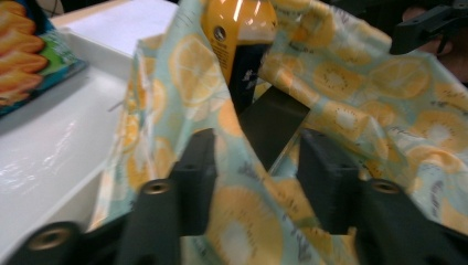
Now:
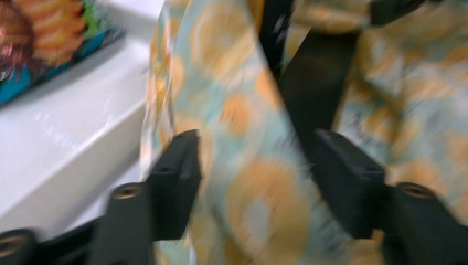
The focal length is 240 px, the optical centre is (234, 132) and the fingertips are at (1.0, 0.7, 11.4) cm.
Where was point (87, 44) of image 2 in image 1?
[49, 79]
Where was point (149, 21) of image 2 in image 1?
[114, 53]
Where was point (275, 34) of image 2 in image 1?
[246, 81]
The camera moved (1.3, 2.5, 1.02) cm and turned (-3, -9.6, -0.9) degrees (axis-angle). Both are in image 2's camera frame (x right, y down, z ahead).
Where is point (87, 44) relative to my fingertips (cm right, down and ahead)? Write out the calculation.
In image 1: (49, 79)
Lens distortion: small
With the camera's turn undone = (49, 79) rotated by (3, 9.6, 0.9) degrees = (105, 70)
Parallax in y = 70 - 44 = 26 px
Pixels from centre = 70 - 132 = -62 px
Depth = (focal length * move down - pixels from centre * move ahead) / parallax = (240 * 2.5 - (-62) * 1.02) / 26 = (600 - (-63.24)) / 26 = 663.24 / 26 = 25.5 cm
Right of the camera = (x - centre x) * depth / focal length = (87 - 234) * 25.5 / 240 = -15.6 cm
Down from the camera = (y - centre y) * depth / focal length = (44 - 132) * 25.5 / 240 = -9.3 cm
From the fingertips = (right, down, depth) - fingertips = (-15.6, -9.3, 25.5) - (1.0, 0.7, 11.4) = (-16.6, -10.0, 14.1) cm
Would the fingertips close on that exact spot? no
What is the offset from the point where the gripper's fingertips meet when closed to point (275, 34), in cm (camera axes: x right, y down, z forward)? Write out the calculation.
In image 1: (246, 81)
Lens distortion: small
With the camera's turn undone = (246, 81) rotated by (3, 9.6, 0.9) degrees = (288, 67)
Parallax in y = 67 - 34 = 33 px
Pixels from centre = 67 - 132 = -65 px
Depth = (focal length * move down - pixels from centre * move ahead) / parallax = (240 * 2.5 - (-65) * 1.02) / 33 = (600 - (-66.3)) / 33 = 666.3 / 33 = 20.2 cm
Right of the camera = (x - centre x) * depth / focal length = (275 - 234) * 20.2 / 240 = 3.5 cm
Down from the camera = (y - centre y) * depth / focal length = (34 - 132) * 20.2 / 240 = -8.2 cm
From the fingertips = (right, down, depth) - fingertips = (3.5, -8.2, 20.2) - (1.0, 0.7, 11.4) = (2.5, -8.9, 8.8) cm
Would the fingertips close on that exact spot? no
